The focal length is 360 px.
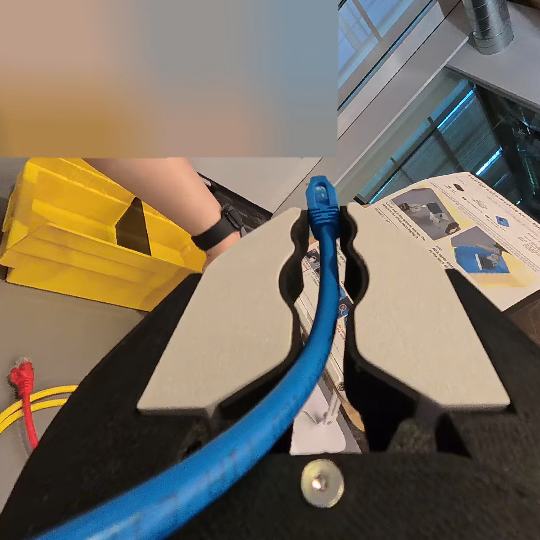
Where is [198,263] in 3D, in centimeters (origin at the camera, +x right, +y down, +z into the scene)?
(-12.4, -1.9, 70.3)

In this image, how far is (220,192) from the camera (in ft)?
11.741

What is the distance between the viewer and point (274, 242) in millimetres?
108

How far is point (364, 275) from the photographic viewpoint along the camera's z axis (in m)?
0.092

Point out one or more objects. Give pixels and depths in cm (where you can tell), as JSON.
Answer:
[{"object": "yellow bin", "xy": [82, 247], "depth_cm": 45.7}, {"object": "blue cord", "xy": [328, 270]}]

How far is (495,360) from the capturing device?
6.8 centimetres

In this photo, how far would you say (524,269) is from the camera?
1.564 feet

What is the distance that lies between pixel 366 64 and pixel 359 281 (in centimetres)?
396.4

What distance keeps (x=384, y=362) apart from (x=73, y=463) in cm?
5.4

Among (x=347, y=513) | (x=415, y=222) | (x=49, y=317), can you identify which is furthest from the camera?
(x=415, y=222)

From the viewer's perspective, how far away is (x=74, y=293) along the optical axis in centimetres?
51.2

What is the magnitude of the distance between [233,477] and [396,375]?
0.106 feet

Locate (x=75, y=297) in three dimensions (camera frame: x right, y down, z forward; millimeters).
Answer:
(-240, 28, 519)

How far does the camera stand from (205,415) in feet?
0.226

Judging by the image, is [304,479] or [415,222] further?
[415,222]

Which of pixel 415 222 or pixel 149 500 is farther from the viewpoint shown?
pixel 415 222

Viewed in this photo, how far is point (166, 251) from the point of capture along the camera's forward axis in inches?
28.54

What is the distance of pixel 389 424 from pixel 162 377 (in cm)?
4.5
